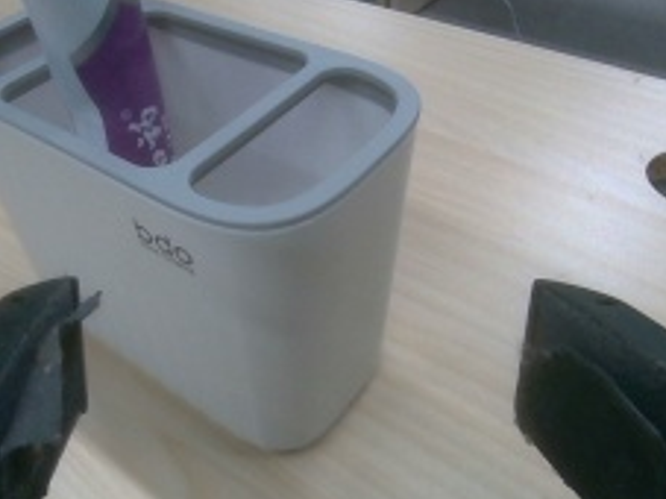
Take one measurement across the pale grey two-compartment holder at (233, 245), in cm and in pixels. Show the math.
True span ~ 12.5 cm
Opposite edges: (119, 351), (214, 18)
Span in pixels = sqrt((214 - 119)**2 + (351 - 18)**2) = 346 px
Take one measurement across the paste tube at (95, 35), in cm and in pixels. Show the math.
True span ~ 2.9 cm
Opposite edges: (47, 55), (142, 16)
Span in pixels = sqrt((142 - 47)**2 + (55 - 16)**2) = 103 px
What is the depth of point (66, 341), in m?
0.093
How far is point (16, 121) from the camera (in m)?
0.181
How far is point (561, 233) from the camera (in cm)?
29.1
